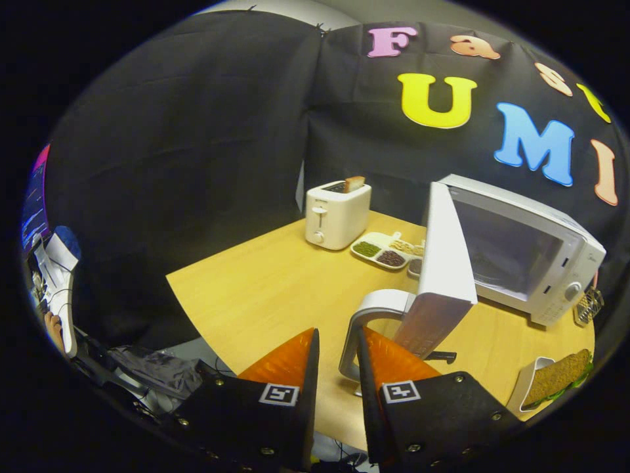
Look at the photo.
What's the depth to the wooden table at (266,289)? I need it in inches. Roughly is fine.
18
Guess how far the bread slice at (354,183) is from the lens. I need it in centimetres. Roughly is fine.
61
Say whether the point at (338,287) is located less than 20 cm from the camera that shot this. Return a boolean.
False
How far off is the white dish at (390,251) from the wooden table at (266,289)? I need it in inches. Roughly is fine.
14
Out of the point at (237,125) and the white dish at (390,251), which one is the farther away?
point at (237,125)
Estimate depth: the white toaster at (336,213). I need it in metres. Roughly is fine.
0.54
